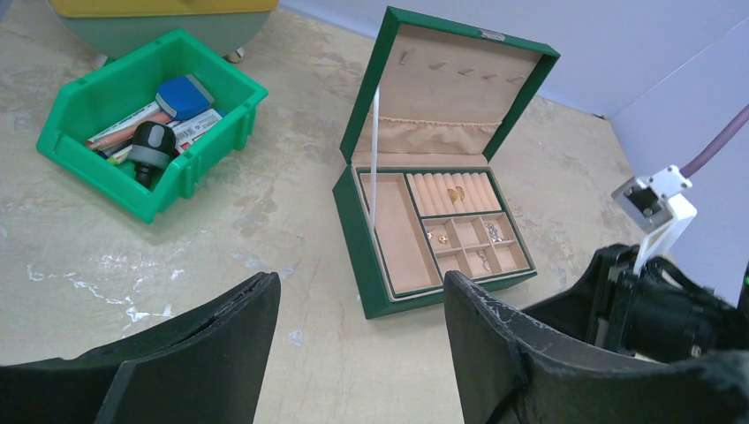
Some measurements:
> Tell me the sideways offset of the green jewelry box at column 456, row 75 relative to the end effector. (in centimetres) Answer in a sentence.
Relative to the jaws, the side-to-side position of the green jewelry box at column 456, row 75 is 9.4 centimetres right.
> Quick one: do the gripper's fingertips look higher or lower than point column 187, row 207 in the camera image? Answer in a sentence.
The gripper's fingertips are lower in the camera image.
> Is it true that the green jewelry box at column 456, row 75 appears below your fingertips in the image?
No.
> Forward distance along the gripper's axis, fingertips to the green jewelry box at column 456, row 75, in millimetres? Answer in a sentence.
Looking down the gripper's axis, the fingertips are behind the green jewelry box at column 456, row 75 by 324 millimetres.
